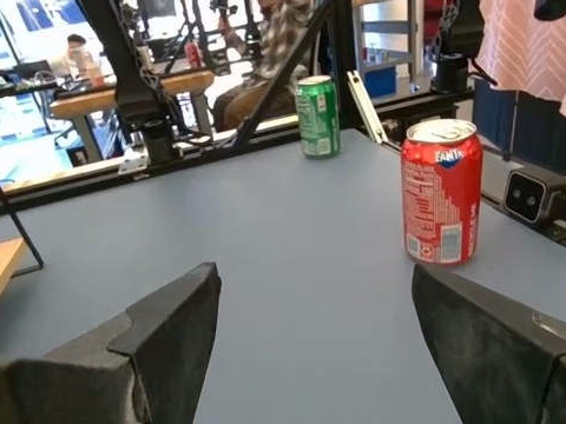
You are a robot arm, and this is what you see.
<question>How far am I from the red can, measured at the fingertips?</question>
<answer>24.4 cm.</answer>
